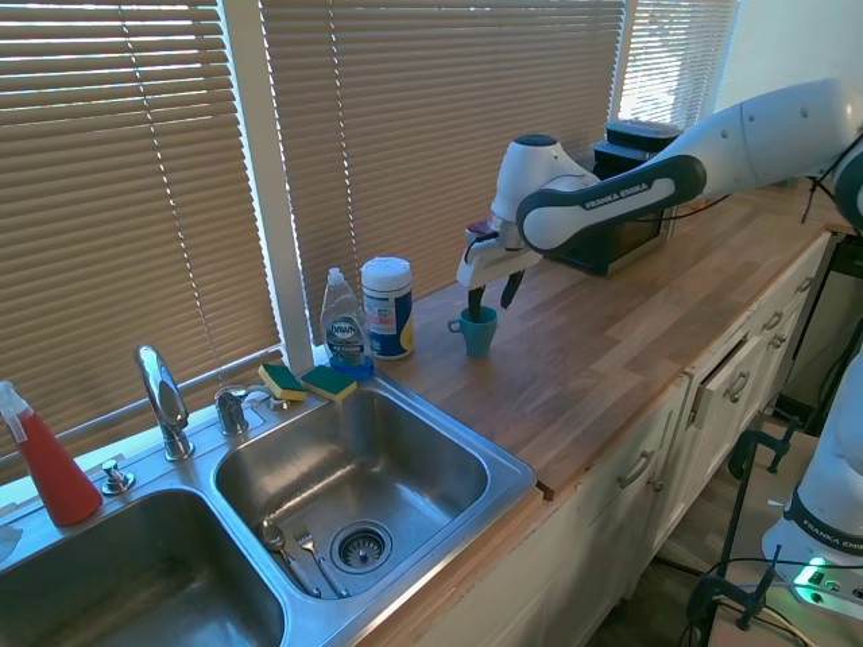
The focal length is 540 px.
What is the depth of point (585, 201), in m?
0.743
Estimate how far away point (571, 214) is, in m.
0.759
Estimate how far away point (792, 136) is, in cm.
62.5
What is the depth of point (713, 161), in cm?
67.8
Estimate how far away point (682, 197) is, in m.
0.694
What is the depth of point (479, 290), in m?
0.987
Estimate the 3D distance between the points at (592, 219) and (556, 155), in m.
0.148
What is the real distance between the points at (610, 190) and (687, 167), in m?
0.095
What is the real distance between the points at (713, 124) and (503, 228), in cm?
34.1
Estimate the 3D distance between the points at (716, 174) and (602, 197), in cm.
13.9
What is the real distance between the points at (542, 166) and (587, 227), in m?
0.146
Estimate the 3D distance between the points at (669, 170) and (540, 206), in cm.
17.2
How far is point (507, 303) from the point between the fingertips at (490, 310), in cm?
4.1
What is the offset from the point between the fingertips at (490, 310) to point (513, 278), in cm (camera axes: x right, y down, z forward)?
4.2, -6.2, -2.2
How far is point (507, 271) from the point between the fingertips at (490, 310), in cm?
10.6
